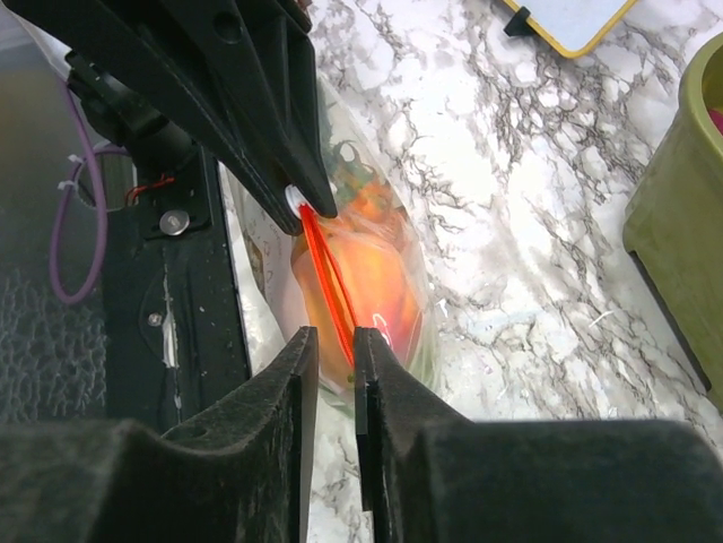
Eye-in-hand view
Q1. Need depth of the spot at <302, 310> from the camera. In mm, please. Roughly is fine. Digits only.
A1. 214

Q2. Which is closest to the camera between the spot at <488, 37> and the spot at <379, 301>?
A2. spot at <379, 301>

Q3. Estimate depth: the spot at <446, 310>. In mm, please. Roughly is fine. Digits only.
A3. 430

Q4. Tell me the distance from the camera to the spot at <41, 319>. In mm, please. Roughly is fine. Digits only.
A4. 457

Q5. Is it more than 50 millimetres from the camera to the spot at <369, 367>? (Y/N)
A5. Y

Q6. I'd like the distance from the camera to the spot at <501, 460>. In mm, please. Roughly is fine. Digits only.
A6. 33

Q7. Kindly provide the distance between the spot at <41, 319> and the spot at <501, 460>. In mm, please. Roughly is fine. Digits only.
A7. 527

